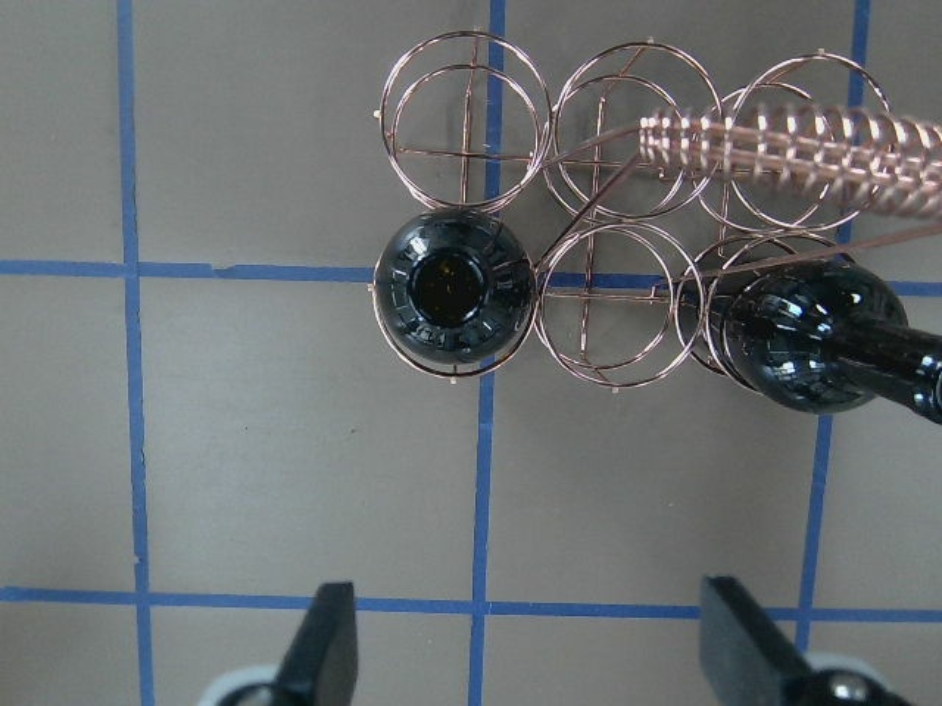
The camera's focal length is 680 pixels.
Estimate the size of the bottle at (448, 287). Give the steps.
Actual size ≈ 7.3 cm
Endpoints: (374, 287), (535, 287)
Apparent size = 535 - 374 = 161 px
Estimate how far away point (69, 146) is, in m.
0.451
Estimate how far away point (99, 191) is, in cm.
45.5
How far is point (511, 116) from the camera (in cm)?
45.0
